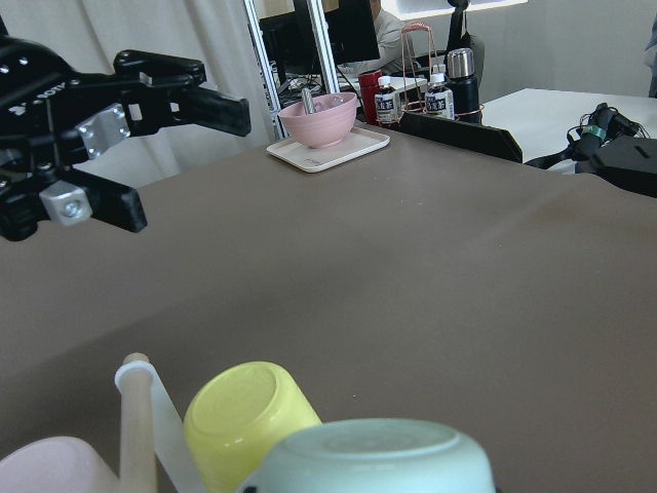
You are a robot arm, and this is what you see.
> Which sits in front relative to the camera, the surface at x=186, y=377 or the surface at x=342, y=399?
the surface at x=342, y=399
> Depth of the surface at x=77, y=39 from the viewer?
~156.6 cm
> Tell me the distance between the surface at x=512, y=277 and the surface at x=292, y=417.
~38.4 cm
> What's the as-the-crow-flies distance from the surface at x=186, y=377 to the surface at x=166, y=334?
~10.3 cm
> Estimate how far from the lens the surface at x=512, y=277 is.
~53.6 cm
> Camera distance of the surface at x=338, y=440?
~12.0 cm
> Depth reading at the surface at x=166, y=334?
~59.6 cm
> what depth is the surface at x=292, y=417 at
~22.7 cm
